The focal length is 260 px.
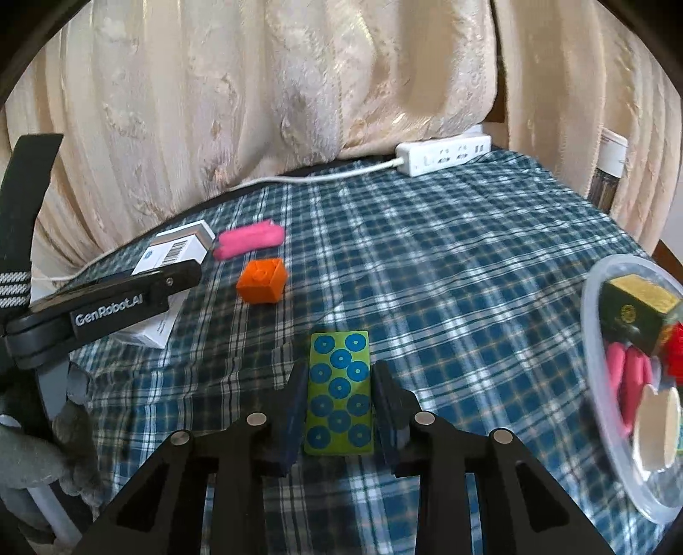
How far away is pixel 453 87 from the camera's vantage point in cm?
23.3

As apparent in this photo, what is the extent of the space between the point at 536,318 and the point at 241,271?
10.21 inches

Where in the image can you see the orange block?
(261, 281)

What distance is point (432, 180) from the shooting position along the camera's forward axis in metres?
0.313

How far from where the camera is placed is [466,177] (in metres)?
0.306

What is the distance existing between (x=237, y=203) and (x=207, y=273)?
0.173 meters

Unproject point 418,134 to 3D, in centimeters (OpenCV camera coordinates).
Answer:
(10.3, -22.6, 29.7)

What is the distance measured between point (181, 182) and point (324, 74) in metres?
0.302

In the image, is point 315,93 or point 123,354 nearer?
point 123,354

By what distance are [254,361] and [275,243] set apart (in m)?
0.130

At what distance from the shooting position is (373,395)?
0.355 ft

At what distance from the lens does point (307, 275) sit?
0.221m

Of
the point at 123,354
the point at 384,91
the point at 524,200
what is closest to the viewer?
the point at 123,354

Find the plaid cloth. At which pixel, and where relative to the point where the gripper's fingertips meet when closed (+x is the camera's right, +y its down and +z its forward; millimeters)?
(448, 278), offset (79, -53, 61)

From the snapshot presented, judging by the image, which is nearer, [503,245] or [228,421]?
[228,421]

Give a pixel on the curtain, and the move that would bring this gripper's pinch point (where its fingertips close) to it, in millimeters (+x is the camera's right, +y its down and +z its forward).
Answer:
[299, 86], offset (-57, -308, 119)

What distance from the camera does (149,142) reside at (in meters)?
0.293

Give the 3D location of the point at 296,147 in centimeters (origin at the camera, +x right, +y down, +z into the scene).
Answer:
(-7.3, -23.3, 34.9)

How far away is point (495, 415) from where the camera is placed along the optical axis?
0.117 metres

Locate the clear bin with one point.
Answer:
(598, 342)

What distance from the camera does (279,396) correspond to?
9.6 cm

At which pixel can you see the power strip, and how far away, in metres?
[444,159], 0.327 metres

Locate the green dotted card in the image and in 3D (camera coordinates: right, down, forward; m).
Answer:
(340, 395), at (-0.001, 0.043, 0.113)
